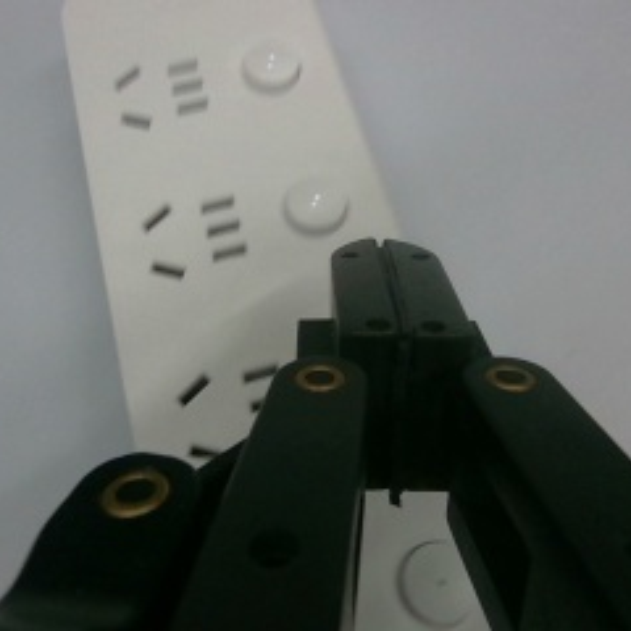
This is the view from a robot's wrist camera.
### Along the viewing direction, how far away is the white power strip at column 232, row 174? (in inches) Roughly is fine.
5

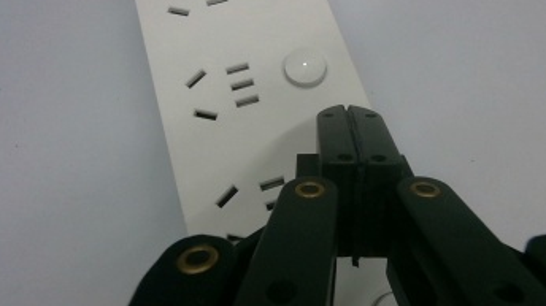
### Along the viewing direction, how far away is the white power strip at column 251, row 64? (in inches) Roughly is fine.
5

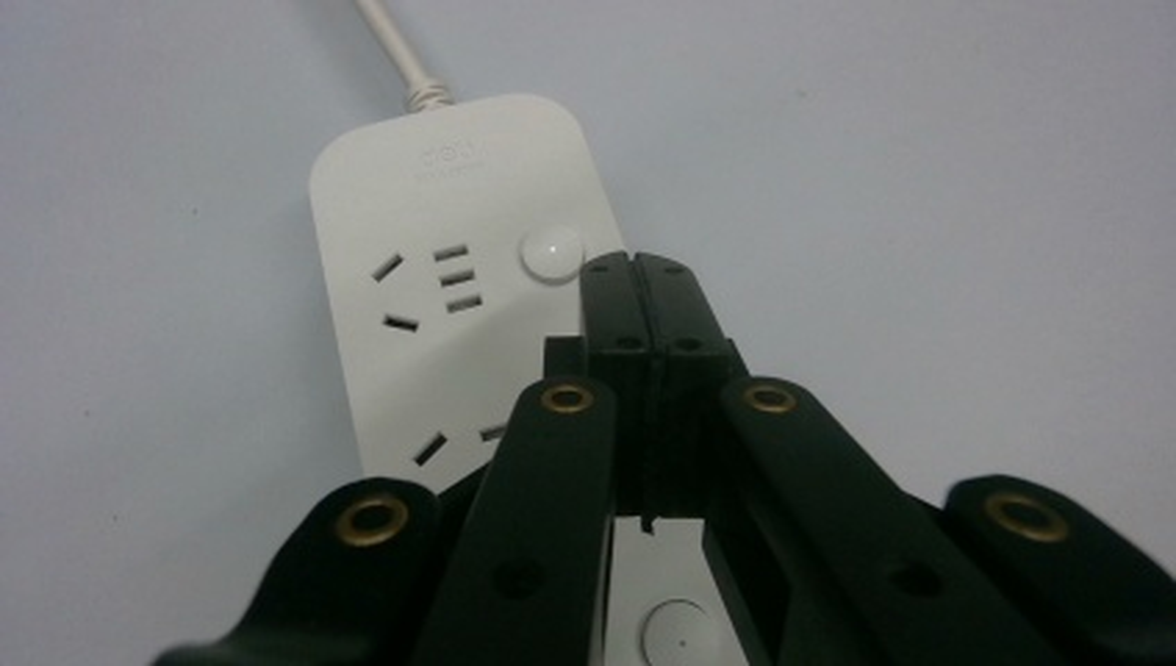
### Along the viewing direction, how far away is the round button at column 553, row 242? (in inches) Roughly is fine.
5

